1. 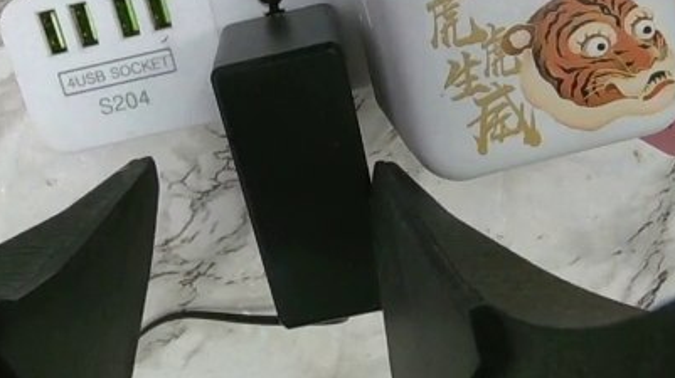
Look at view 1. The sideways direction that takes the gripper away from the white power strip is right.
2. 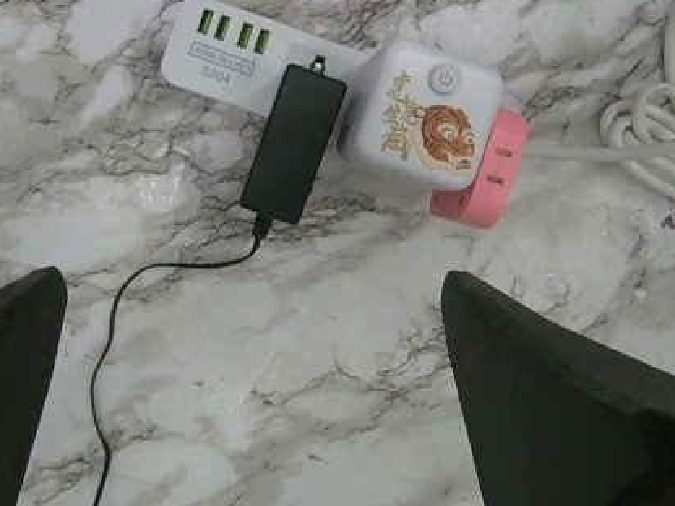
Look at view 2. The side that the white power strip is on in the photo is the left.
